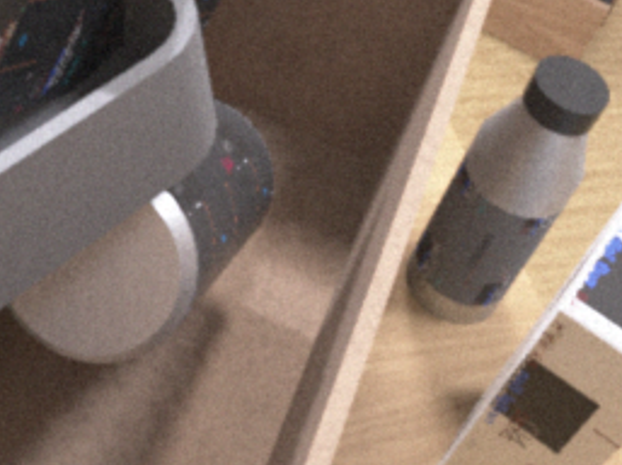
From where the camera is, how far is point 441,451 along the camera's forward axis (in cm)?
48.2

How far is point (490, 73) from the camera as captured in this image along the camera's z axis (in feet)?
5.155

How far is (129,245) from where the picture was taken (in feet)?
1.160

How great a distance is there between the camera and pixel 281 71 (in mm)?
539

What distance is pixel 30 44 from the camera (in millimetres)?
312

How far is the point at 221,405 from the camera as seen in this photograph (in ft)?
1.525

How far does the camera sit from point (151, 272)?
0.355m

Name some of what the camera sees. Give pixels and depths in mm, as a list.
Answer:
- bottle (507, 192): 454 mm
